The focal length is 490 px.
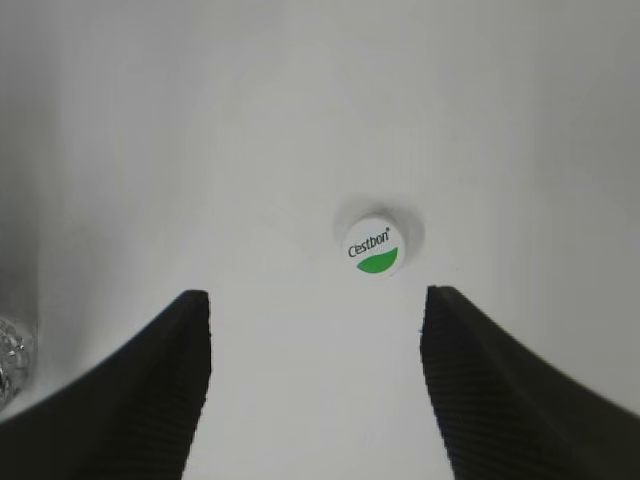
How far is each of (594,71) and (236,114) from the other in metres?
0.17

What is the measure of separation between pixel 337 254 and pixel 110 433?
7.36 inches

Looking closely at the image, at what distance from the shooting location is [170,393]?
0.09 metres

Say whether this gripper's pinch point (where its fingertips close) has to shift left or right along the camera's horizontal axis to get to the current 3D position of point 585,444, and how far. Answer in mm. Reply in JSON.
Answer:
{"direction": "right", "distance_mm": 34}

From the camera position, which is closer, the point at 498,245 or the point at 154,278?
the point at 498,245

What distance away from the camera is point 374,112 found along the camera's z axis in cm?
23.9

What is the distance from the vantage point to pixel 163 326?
0.318ft

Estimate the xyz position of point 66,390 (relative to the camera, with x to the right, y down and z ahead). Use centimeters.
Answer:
(-4.0, 2.6, 7.7)

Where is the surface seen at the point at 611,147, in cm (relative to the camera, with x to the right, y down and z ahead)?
(12.7, -3.3, 21.8)

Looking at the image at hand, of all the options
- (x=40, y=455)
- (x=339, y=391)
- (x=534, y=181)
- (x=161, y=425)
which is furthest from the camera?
(x=339, y=391)

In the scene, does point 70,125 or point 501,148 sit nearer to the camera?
point 501,148

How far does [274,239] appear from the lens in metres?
0.26

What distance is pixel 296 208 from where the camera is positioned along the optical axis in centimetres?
25.2

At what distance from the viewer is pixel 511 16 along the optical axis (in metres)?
0.22

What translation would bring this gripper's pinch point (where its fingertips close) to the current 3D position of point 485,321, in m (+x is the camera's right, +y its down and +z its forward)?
(0.034, -0.005, -0.022)

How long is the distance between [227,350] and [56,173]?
138mm

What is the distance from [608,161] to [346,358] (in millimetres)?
154

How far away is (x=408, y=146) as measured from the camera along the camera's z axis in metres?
0.24

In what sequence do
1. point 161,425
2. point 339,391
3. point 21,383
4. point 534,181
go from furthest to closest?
1. point 21,383
2. point 339,391
3. point 534,181
4. point 161,425

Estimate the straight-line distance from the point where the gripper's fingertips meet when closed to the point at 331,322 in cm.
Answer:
13.5

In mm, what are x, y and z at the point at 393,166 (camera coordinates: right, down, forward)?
(35, -27, 240)

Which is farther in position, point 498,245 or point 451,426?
point 498,245

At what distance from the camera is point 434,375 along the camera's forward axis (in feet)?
0.37

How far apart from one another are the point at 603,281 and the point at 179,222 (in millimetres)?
210

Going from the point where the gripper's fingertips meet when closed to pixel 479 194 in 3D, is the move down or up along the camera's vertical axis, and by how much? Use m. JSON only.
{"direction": "up", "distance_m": 0.038}

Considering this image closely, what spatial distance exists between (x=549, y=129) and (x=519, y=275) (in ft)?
0.22

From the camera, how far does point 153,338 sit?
0.09 meters
